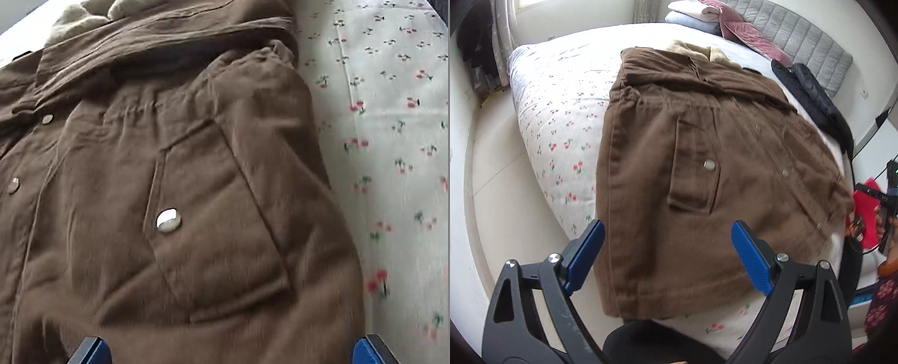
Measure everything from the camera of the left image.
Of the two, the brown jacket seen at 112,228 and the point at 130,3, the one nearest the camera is the brown jacket seen at 112,228.
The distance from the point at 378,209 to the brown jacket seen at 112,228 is 16 centimeters.
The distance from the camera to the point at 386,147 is 24 centimeters.
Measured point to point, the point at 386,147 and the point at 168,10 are 38 centimeters apart.
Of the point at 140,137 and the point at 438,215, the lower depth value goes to the point at 438,215.
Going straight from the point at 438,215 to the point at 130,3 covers 51 centimeters.
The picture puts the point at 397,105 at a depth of 26 centimeters.
